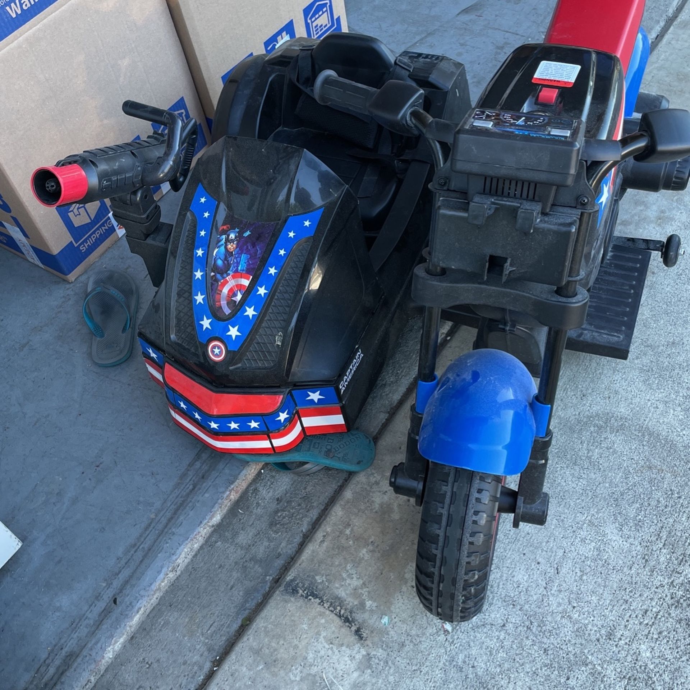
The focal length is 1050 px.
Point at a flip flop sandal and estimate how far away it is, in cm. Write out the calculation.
Position in the image: (111, 315)
Edges: (111, 269), (111, 366)
Apparent size = 366 − 269 = 97 px
Physical size ≈ 18.4 cm
Distance from the camera = focal length × physical size ÷ apparent size = 1050 × 18.4 ÷ 97 = 199.2 cm
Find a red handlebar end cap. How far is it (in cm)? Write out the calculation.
Position in the image: (59, 185)
Edges: (31, 187), (87, 182)
Apparent size = √((87 − 31)² + (187 − 182)²) = 56 px
Physical size ≈ 8.0 cm
Distance from the camera = focal length × physical size ÷ apparent size = 1050 × 8.0 ÷ 56 = 150.0 cm
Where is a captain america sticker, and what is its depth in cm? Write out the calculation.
Position in the image: (237, 267)
Edges: (207, 353), (254, 221)
Apparent size = √((254 − 207)² + (353 − 221)²) = 140 px
Physical size ≈ 21.5 cm
Distance from the camera = focal length × physical size ÷ apparent size = 1050 × 21.5 ÷ 140 = 161.2 cm
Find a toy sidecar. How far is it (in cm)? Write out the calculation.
Position in the image: (278, 241)
Edges: (209, 444), (347, 34)
Apparent size = √((347 − 209)² + (444 − 34)²) = 433 px
Physical size ≈ 67.9 cm
Distance from the camera = focal length × physical size ÷ apparent size = 1050 × 67.9 ÷ 433 = 164.7 cm
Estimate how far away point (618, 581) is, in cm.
160.4
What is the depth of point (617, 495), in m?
1.698
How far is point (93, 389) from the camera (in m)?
1.912
